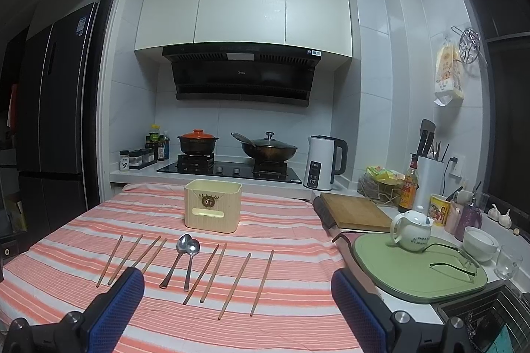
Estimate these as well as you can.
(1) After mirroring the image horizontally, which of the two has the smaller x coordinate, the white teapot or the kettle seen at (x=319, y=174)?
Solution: The white teapot
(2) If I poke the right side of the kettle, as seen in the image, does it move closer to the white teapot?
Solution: No
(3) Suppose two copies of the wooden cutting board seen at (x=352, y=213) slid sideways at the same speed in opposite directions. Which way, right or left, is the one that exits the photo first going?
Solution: Right
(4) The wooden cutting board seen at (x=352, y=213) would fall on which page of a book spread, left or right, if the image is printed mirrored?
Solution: Left
